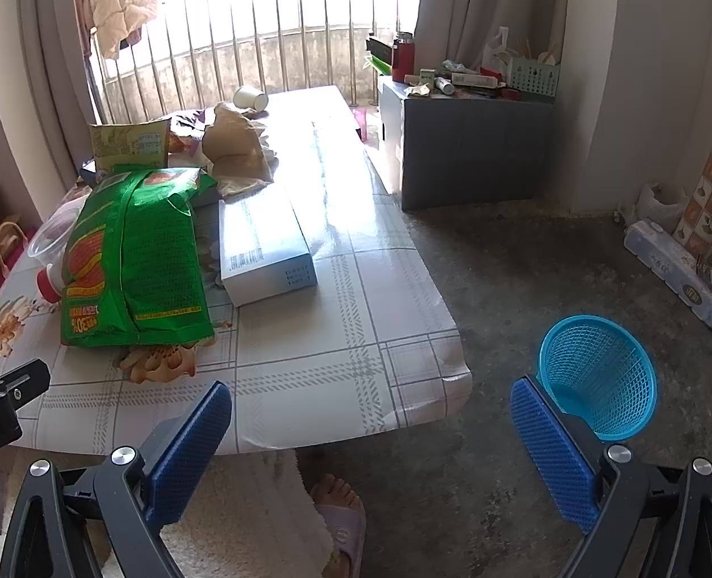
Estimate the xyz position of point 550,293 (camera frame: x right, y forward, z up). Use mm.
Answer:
(551, 876, -14)

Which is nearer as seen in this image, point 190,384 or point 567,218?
point 190,384

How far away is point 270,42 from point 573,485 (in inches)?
94.07

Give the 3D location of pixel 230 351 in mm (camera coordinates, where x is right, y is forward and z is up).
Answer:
(-90, 235, -45)

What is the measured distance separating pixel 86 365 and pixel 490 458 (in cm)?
67.4

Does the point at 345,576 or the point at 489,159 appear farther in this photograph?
the point at 489,159

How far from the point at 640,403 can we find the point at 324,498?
0.594 meters

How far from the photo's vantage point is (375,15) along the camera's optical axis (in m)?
1.659

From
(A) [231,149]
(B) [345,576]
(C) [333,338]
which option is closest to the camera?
(C) [333,338]

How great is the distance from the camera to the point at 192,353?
0.235 meters

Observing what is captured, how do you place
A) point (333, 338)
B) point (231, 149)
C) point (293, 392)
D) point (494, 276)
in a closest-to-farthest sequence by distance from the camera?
point (293, 392) < point (333, 338) < point (231, 149) < point (494, 276)

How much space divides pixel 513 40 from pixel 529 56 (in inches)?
3.66

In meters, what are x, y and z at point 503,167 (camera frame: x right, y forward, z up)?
(0.515, 1.092, 0.427)

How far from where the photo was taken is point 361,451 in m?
0.632

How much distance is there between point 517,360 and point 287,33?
216.8 centimetres

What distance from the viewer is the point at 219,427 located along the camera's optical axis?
3.96 inches

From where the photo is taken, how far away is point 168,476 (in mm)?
67

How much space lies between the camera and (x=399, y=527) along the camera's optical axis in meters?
0.518

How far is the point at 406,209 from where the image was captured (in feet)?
3.850

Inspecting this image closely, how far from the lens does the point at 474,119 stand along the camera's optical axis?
37.04 inches

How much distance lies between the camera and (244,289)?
25.4 cm

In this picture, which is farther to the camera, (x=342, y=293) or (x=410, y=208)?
(x=410, y=208)

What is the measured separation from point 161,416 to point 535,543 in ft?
2.159
